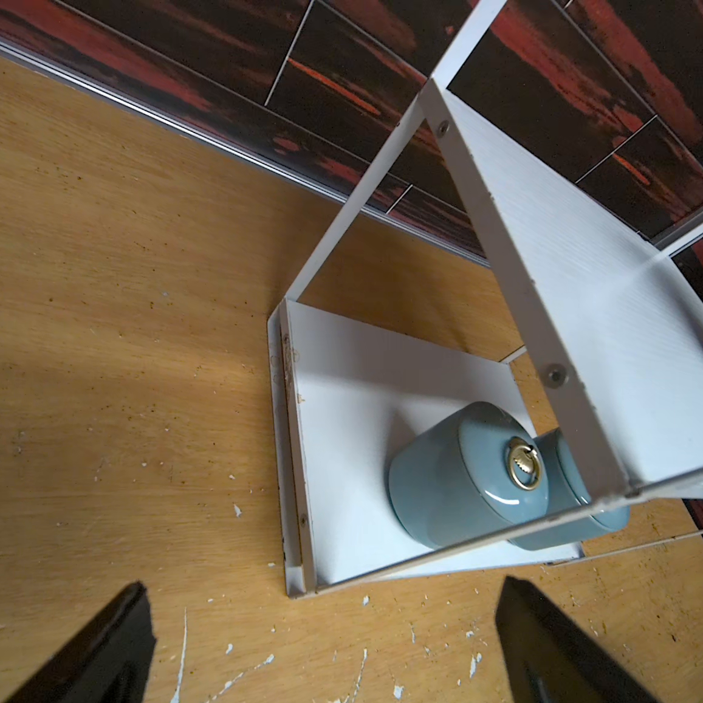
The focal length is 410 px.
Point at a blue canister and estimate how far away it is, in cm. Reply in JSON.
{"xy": [465, 479], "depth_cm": 23.0}
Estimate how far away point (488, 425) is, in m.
0.242
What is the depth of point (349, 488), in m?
0.272
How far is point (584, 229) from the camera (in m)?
0.222
